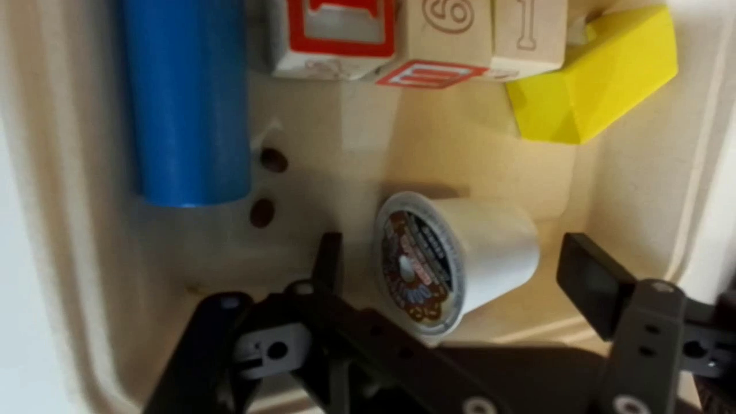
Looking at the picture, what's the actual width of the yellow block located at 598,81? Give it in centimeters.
3 centimeters.
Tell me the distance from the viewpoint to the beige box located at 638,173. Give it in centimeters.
20 centimeters.
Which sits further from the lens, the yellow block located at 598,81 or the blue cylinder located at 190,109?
The yellow block.
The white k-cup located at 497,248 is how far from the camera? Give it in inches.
5 inches.
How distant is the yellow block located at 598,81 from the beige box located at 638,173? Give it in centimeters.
7 centimeters.
